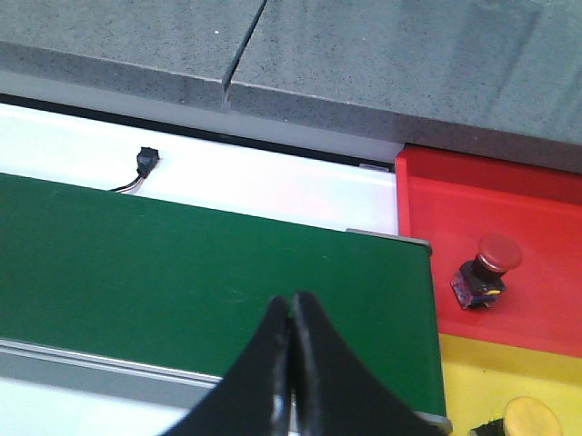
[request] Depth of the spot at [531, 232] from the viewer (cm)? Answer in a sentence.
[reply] The spot at [531, 232] is at a depth of 52.6 centimetres.
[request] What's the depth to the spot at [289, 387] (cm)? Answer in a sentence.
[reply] Along the camera's viewing axis, the spot at [289, 387] is 8.8 centimetres out.
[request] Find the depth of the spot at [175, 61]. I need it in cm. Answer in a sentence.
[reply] The spot at [175, 61] is at a depth of 51.7 centimetres.
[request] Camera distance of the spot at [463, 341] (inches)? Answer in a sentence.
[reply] The spot at [463, 341] is at a depth of 15.3 inches.
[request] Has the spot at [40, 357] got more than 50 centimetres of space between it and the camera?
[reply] No
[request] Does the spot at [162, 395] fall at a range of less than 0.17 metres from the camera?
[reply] No
